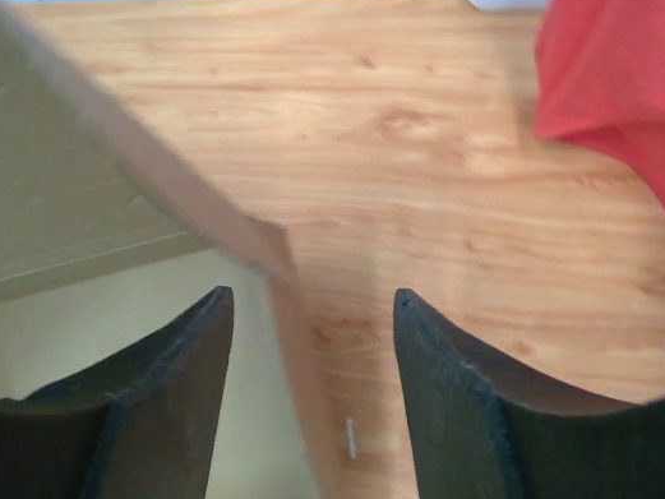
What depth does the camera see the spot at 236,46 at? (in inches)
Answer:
around 19.0 in
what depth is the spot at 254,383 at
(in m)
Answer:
around 0.337 m
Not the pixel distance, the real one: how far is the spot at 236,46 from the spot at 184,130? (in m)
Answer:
around 0.103 m
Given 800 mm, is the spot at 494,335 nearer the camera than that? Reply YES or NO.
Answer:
YES
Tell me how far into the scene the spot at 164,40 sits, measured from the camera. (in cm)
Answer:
around 49.9 cm
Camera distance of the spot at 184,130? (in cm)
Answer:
around 45.7 cm
